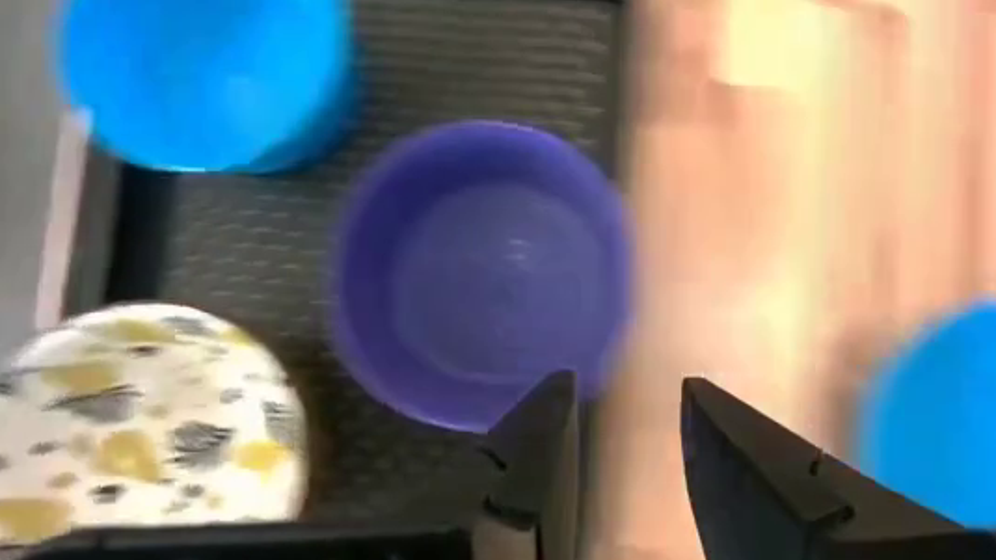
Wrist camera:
- end effector lateral offset to the purple bowl located at (484, 261): left: 5.5 cm
- tip-to-blue bowl located at (207, 69) offset: left: 18.8 cm, up: 6.0 cm, forward: 20.5 cm
- jaws-to-speckled cream bowl located at (144, 428) translation: left: 19.7 cm, down: 8.4 cm, forward: 12.2 cm
